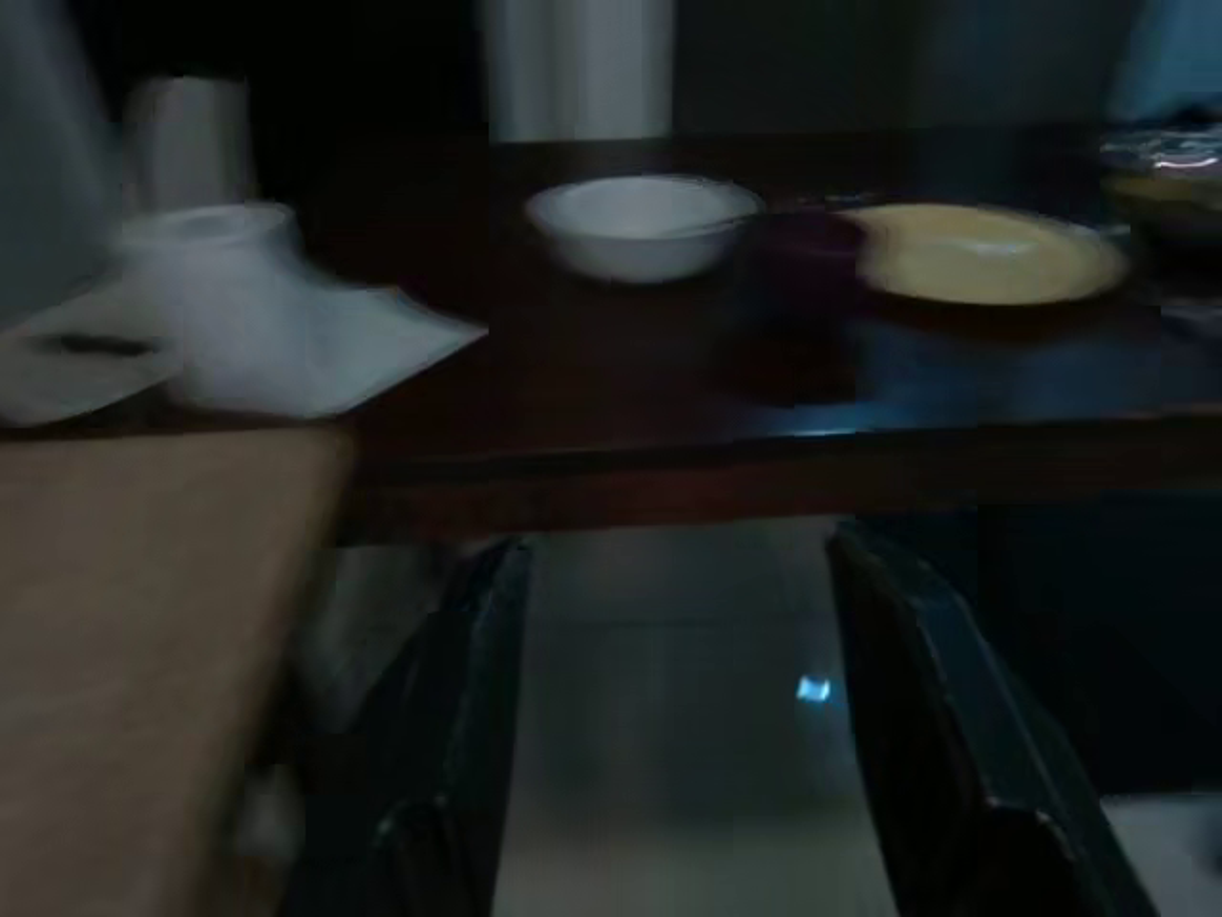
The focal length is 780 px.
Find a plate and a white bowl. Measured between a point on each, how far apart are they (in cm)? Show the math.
Plate: pixel (969, 256), depth ≈ 63.1 cm
White bowl: pixel (669, 211), depth ≈ 65.1 cm
Offset in the image plane ≈ 24.6 cm
Depth offset = 65.1 - 63.1 = 2.0 cm
Total distance = sqrt(offset in the image plane^2 + depth offset^2) = sqrt(24.6^2 + 2.0^2) = 24.7 cm
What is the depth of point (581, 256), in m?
0.58
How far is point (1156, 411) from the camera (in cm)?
44.2
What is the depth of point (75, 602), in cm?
30.2
